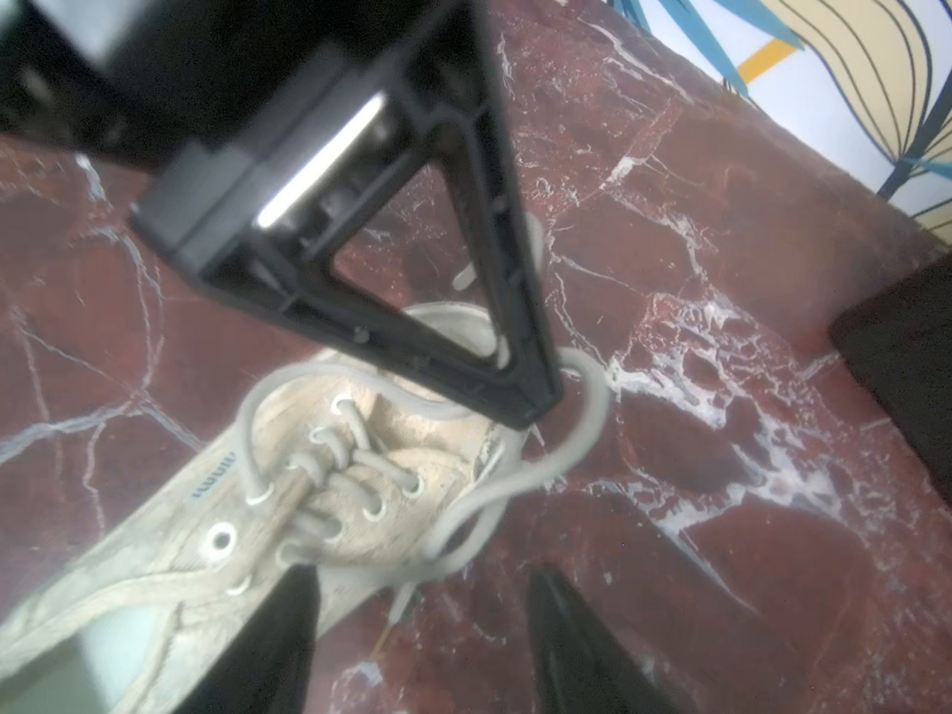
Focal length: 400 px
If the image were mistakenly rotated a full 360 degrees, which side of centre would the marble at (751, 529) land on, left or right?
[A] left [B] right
[B]

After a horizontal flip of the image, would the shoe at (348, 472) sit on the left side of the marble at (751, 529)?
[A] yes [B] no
[B]

